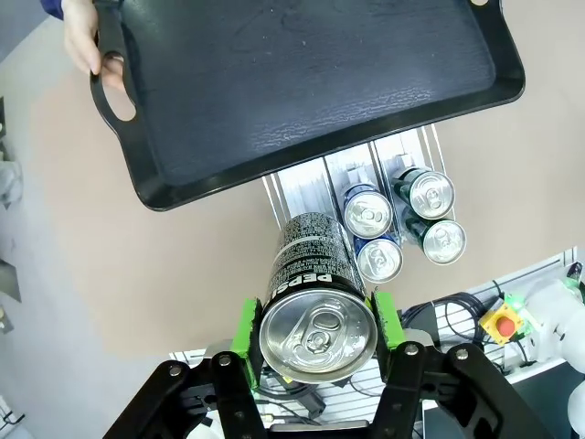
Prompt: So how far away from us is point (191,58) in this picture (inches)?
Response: 12 inches

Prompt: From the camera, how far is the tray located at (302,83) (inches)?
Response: 12 inches

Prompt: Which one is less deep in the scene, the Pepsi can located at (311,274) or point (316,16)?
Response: the Pepsi can located at (311,274)

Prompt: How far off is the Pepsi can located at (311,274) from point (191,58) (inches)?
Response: 11 inches

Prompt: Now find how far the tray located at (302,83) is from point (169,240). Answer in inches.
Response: 14 inches

